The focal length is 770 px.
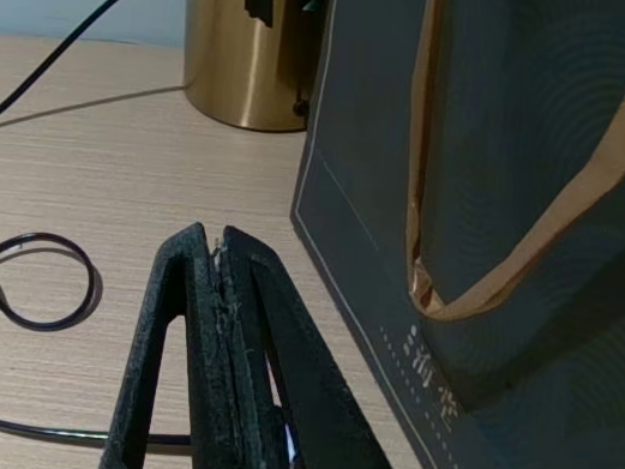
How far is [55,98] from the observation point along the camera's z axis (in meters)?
0.547

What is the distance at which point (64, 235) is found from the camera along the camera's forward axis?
17.03 inches

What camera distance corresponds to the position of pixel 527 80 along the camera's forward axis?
0.835 ft

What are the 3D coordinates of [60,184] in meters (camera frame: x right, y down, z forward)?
(-0.159, -0.032, 0.469)

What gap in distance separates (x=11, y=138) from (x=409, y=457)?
32.8cm

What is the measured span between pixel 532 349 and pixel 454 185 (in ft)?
0.206

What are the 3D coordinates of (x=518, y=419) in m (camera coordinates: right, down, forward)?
(0.070, 0.065, 0.288)

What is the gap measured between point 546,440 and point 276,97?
1.061 feet

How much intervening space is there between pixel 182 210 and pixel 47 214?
3.23 inches

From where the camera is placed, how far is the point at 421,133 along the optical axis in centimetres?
28.1

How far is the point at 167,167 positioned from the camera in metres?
0.500

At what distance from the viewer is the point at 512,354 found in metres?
0.286

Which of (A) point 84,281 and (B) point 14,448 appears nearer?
(B) point 14,448

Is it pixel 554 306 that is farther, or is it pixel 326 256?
pixel 326 256

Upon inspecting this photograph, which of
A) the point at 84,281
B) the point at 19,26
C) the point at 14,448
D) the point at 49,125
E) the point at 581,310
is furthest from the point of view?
the point at 19,26

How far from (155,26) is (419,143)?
1.368 feet

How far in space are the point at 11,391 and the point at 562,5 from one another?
0.885ft

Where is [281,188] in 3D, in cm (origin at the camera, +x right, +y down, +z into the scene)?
(-2.3, -2.9, 49.9)

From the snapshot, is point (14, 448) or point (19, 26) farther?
point (19, 26)

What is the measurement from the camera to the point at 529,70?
0.254 m

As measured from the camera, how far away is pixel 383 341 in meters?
0.375

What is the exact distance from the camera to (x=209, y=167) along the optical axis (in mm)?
506

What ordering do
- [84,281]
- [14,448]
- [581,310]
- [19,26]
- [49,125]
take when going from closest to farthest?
1. [581,310]
2. [14,448]
3. [84,281]
4. [49,125]
5. [19,26]
